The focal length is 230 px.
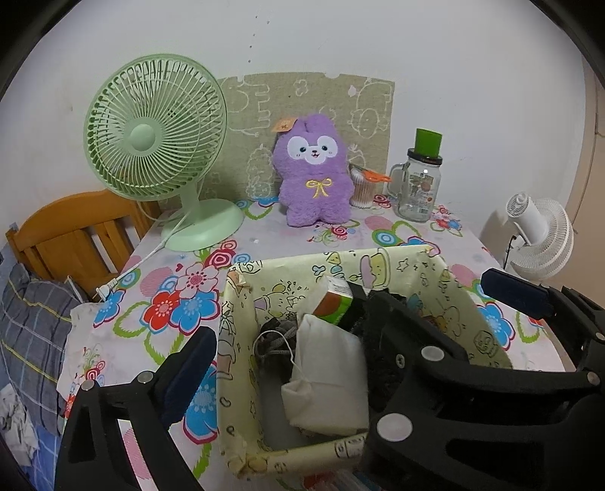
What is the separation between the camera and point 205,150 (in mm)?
264

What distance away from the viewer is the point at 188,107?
20.7 cm

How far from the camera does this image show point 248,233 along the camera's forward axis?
0.41 metres

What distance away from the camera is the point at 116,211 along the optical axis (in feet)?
1.42

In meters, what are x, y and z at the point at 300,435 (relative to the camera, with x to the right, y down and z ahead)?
(-0.004, 0.148, 0.162)

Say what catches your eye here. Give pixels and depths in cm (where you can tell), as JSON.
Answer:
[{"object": "wooden headboard", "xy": [76, 227]}, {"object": "purple plush rabbit", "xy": [314, 174], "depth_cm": 37.7}, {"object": "green desk fan", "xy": [155, 132], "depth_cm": 20.4}, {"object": "pouch", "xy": [329, 378], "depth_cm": 14.6}, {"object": "white fan", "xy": [541, 238]}, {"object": "glass jar", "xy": [418, 189]}]

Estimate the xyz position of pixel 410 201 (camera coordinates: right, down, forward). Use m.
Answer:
(0.206, -0.123, 0.414)

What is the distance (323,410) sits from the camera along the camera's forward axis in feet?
0.42

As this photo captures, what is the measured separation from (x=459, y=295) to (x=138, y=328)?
0.37 metres

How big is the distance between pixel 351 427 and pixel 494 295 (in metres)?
0.13

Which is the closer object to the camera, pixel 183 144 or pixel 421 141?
pixel 183 144

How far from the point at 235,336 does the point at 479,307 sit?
12.67 inches

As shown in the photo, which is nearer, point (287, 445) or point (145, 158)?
point (287, 445)

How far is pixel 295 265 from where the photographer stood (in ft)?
0.64

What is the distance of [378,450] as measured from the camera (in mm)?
38

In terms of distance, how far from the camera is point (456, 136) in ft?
1.45

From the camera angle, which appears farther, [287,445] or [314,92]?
[314,92]

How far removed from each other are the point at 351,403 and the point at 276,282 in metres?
0.12
